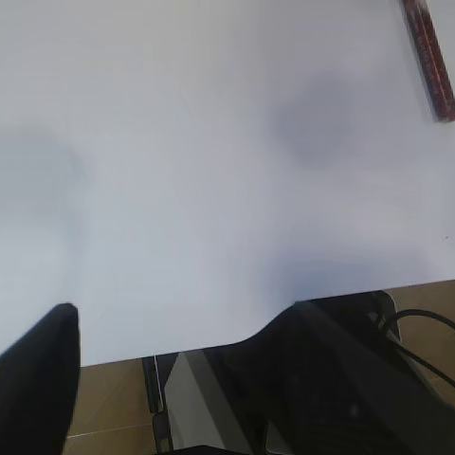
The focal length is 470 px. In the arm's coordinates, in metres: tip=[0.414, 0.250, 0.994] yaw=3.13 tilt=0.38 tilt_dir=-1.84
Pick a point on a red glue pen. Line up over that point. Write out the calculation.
Red glue pen: at (428, 57)
Where the gripper would land: (147, 253)
Error right in the picture ~ 0.213 m
Error up in the picture ~ 0.150 m
Picture right, in the arm's axes = (cos(yaw), sin(yaw)) = (cos(3.13), sin(3.13)) = (-1.000, 0.012)
Picture up, in the arm's axes = (-sin(yaw), cos(yaw)) = (-0.012, -1.000)
Move = error right * picture right + error up * picture up = 0.213 * (-1.000, 0.012) + 0.150 * (-0.012, -1.000) = (-0.215, -0.147) m
Target = tip + move = (0.414, 0.250) + (-0.215, -0.147) = (0.199, 0.103) m
Length of the move = sqrt((-0.215)**2 + (-0.147)**2) = 0.260 m
Lined up before moving (within 0.02 m)? 0.260 >= 0.02, so no
